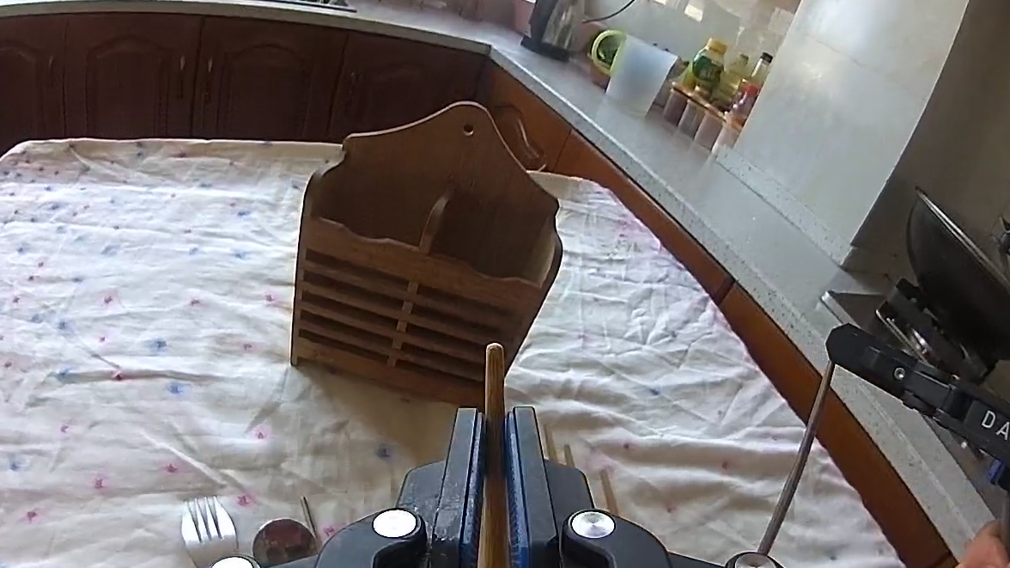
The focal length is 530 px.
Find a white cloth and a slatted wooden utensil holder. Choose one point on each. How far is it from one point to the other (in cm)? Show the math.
White cloth: pixel (96, 369), depth ≈ 27.4 cm
Slatted wooden utensil holder: pixel (430, 249), depth ≈ 29.1 cm
Gap in the image plane ≈ 23.6 cm
Depth gap = 29.1 − 27.4 = 1.7 cm
Total distance = √(gap in the image plane² + depth gap²) = √(23.6² + 1.7²) = 23.7 cm
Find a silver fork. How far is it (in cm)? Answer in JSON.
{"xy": [206, 525], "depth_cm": 22.8}
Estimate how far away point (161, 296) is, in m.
0.346
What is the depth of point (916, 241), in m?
0.576
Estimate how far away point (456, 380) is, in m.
0.346
